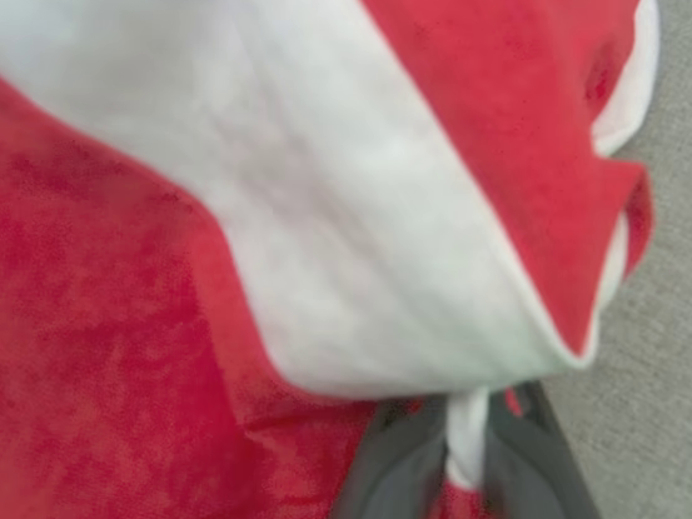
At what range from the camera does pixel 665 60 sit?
17.6 centimetres

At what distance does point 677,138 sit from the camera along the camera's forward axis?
15.9 centimetres

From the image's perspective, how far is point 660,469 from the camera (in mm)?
114

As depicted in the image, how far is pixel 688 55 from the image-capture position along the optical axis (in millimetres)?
177

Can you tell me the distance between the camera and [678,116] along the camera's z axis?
16.3cm

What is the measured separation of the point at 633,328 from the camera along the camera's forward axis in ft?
0.428
